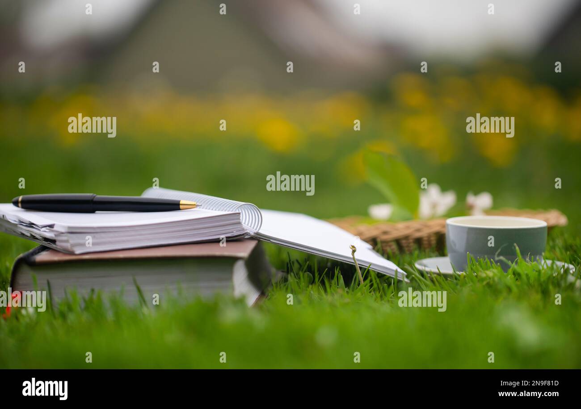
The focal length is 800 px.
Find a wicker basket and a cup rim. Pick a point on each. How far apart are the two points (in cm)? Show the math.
Wicker basket: at (426, 230), depth: about 76.6 cm
Cup rim: at (505, 219), depth: about 70.5 cm
Gap in the image plane: about 6.0 cm
Depth gap = 76.6 - 70.5 = 6.1 cm
Total distance = sqrt(gap in the image plane^2 + depth gap^2) = sqrt(6.0^2 + 6.1^2) = 8.6 cm
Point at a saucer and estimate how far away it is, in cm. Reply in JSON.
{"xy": [447, 266], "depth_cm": 69.1}
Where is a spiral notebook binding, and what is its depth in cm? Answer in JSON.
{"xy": [214, 203], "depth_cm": 66.1}
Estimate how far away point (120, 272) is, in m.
0.596
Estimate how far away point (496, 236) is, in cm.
64.8
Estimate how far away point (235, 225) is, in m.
0.618
